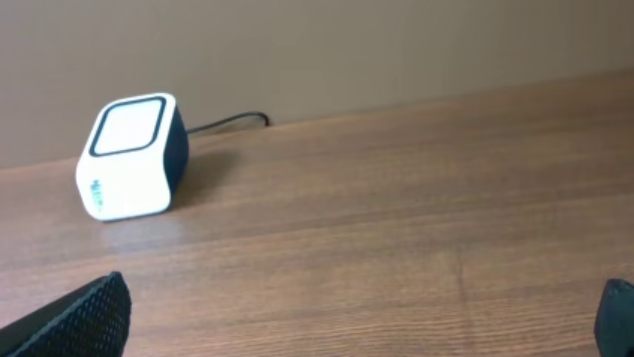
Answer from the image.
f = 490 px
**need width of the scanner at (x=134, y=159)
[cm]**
10.7

